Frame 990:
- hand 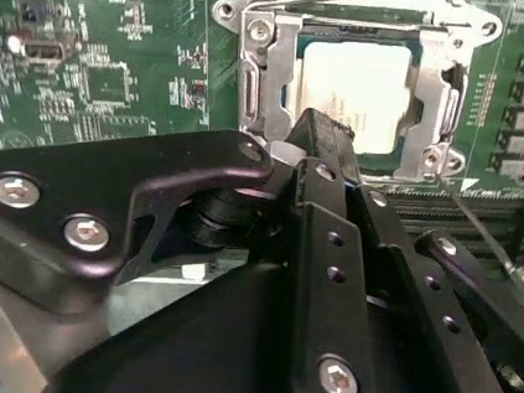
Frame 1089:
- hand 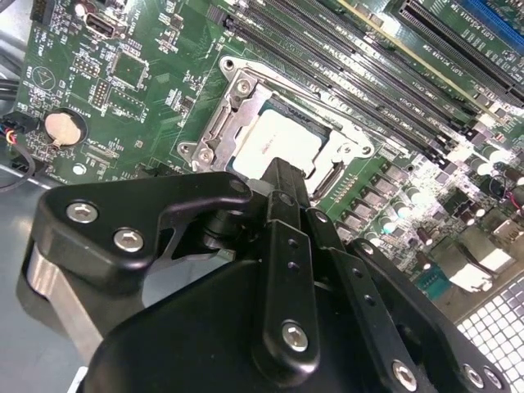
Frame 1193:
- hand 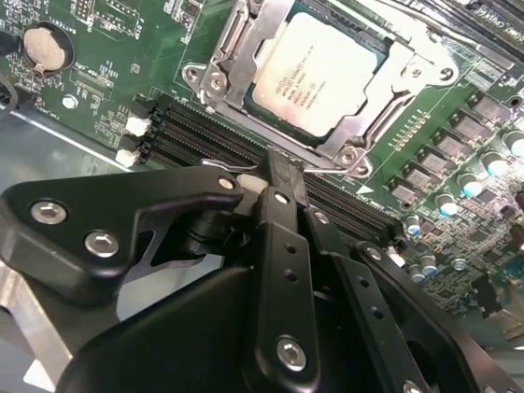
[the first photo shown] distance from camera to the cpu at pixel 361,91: 18 centimeters
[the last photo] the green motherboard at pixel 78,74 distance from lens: 18 centimeters
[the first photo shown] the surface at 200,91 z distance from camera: 19 centimeters
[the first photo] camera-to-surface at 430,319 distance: 9 centimeters
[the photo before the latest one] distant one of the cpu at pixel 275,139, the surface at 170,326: the cpu at pixel 275,139
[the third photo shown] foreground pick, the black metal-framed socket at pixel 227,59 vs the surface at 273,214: the surface at 273,214
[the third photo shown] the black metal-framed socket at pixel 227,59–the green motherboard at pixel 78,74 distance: 8 centimeters
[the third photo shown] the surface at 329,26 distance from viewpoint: 14 centimeters
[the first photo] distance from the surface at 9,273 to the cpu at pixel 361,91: 14 centimeters
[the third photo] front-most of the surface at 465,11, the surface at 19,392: the surface at 19,392
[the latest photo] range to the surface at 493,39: 14 centimeters
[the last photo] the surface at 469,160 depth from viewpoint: 18 centimeters
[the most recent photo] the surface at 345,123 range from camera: 17 centimeters
